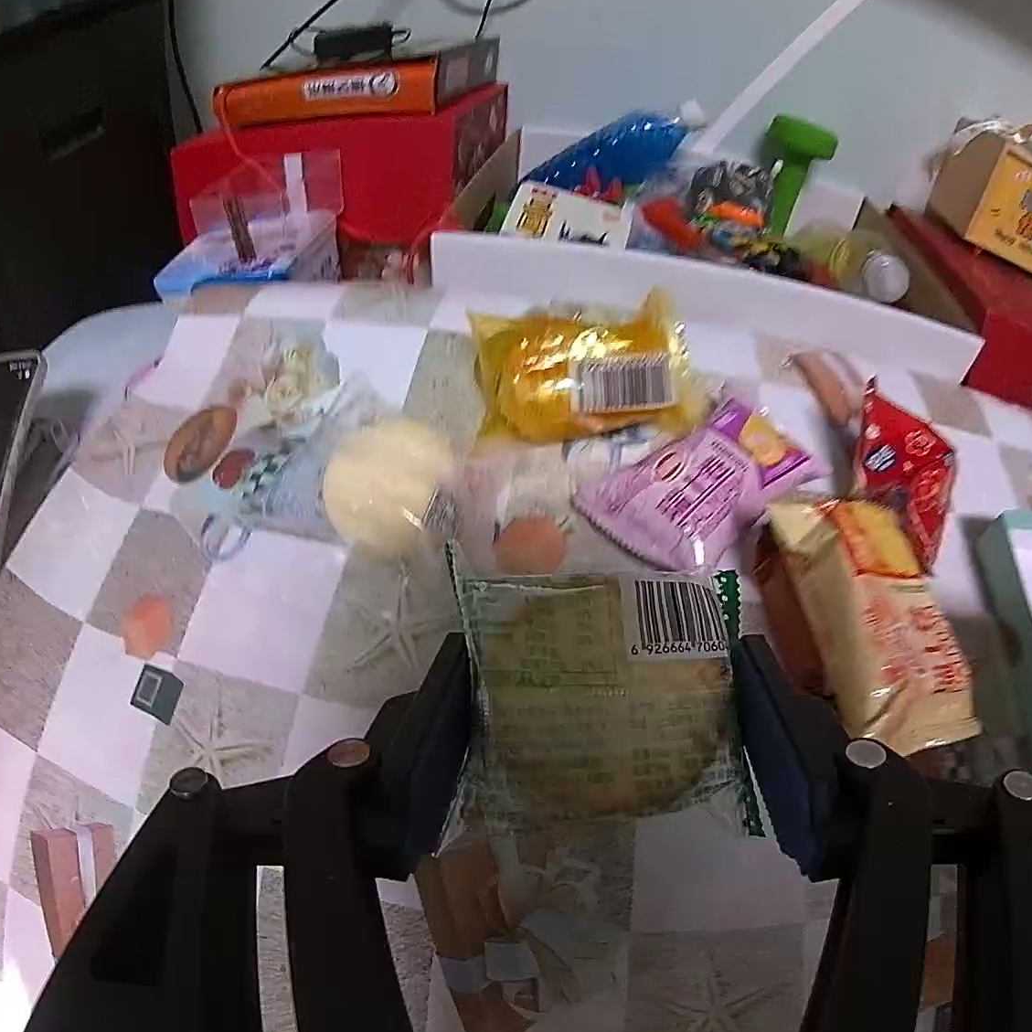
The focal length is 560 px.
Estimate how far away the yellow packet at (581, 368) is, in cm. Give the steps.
Real size ≈ 9.5 cm
Edges: (478, 376), (687, 360)
Size in pixels = √((687 - 478)² + (376 - 360)²) = 210 px
Distance = focal length · real size / size in pixels = 560 · 9.5 / 210 = 25.3 cm
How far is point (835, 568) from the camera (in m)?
0.172
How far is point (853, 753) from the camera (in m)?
0.074
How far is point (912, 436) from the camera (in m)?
0.231
